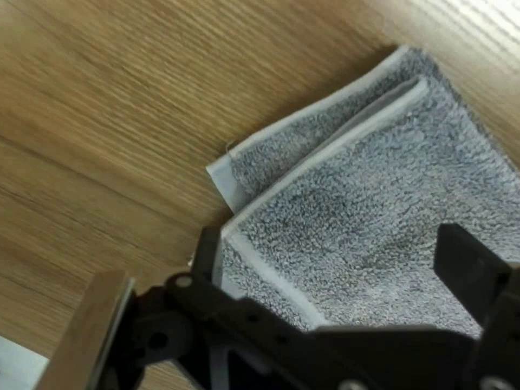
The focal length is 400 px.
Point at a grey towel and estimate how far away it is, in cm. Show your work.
Location: (330, 239)
Edges: (239, 287), (516, 171)
Size in pixels = √((516 − 239)² + (287 − 171)²) = 300 px
True size ≈ 16.8 cm
Depth = focal length × true size / size in pixels = 400 × 16.8 / 300 = 22.4 cm
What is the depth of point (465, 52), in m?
0.20
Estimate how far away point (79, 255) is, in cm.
26.5
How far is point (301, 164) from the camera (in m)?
0.22
